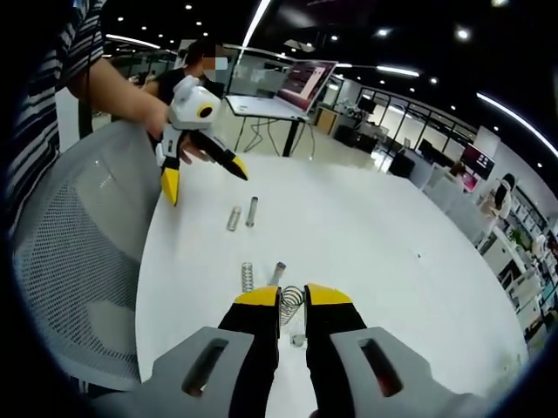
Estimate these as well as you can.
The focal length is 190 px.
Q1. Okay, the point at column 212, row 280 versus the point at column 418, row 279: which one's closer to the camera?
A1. point at column 212, row 280

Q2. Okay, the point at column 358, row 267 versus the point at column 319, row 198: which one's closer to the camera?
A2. point at column 358, row 267

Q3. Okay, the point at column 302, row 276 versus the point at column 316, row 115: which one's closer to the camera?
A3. point at column 302, row 276

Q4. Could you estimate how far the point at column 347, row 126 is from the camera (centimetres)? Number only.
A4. 442.8

